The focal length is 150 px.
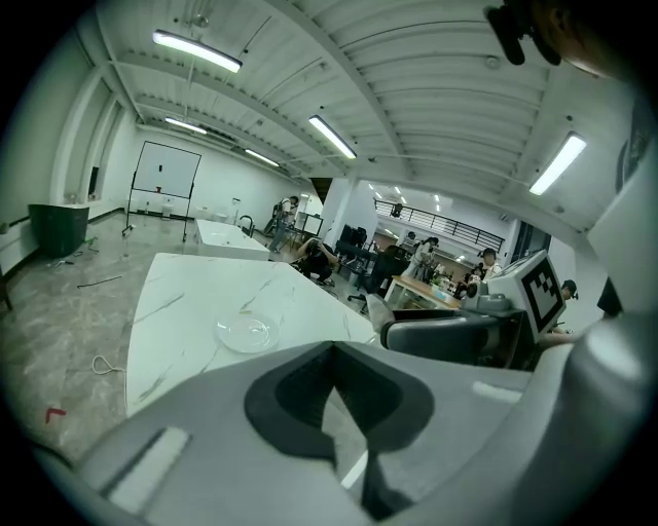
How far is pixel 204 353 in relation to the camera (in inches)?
9.10

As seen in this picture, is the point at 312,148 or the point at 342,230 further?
the point at 342,230

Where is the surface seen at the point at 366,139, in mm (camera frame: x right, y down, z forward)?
(669, -2313, 2391)

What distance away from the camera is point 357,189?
396.1 cm

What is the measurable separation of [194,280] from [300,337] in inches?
16.07

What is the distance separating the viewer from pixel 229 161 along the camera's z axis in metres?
3.964

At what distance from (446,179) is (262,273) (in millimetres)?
3591

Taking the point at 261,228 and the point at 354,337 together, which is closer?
the point at 354,337

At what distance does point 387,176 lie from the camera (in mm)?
3187

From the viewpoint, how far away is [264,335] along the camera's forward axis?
350mm

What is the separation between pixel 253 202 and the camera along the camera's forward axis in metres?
4.966

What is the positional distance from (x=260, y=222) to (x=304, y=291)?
18.595ft

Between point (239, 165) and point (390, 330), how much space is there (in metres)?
6.072

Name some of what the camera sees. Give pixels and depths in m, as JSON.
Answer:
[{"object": "table", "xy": [257, 298], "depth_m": 0.500}, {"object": "plate", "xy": [248, 332], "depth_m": 0.337}]

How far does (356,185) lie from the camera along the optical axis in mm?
3875

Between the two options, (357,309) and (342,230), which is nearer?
(357,309)

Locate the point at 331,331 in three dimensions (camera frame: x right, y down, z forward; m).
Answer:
(0.003, 0.219, 0.473)

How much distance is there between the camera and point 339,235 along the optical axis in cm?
424.9
